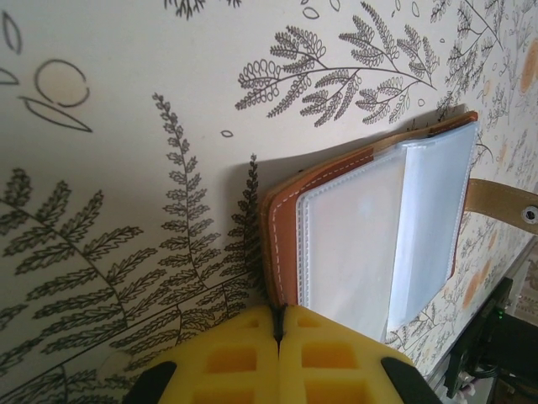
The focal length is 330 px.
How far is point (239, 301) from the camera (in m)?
0.09
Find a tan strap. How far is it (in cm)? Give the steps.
Pixel: (507, 204)
Opposite edges: (499, 219), (510, 186)
Size in the image = √((510 - 499)² + (219 - 186)²) = 35 px
Physical size ≈ 2.0 cm
Depth = focal length × physical size / size in the image = 330 × 2.0 / 35 = 18.9 cm
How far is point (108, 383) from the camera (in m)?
0.07
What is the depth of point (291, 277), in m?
0.09
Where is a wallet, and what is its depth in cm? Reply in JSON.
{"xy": [361, 227], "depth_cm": 11.3}
